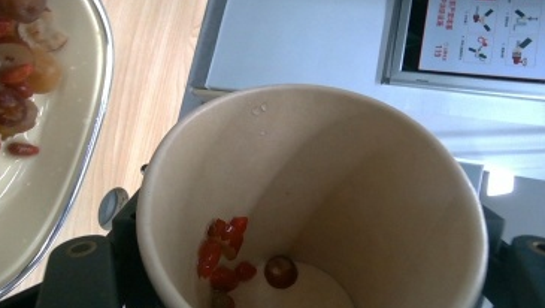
Camera-to-paper cup at (336,207) range? about 125 mm
As seen in the photo, which lies farther from the camera: the point at (520,138) or the point at (354,222)? the point at (520,138)
Guess how far the point at (542,33) is from the lens. about 1305 mm
distance from camera to the point at (471,63)? about 1356 mm
If you measured from the camera, would the point at (142,214) or the point at (138,175) be closer? the point at (142,214)
